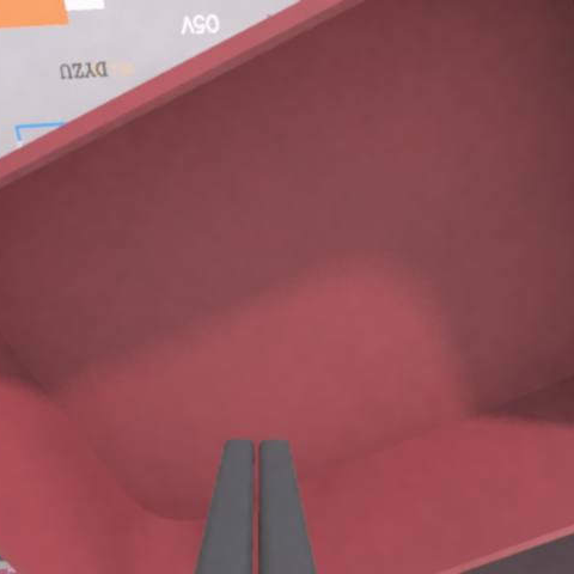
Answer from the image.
the bin at (301, 295) distance (gripper tips) - 15.1 centimetres
the spot at pixel (478, 554) lateral side relative to the gripper - right
finger-to-spot at pixel (257, 294) gap - 14.8 centimetres
required vertical TCP shift to the spot at pixel (452, 36), wrist frame - 9.5 centimetres up
the spot at pixel (452, 36) side relative to gripper (left/right) - right
approach-axis distance from the gripper tips to the spot at pixel (452, 36) - 15.0 centimetres
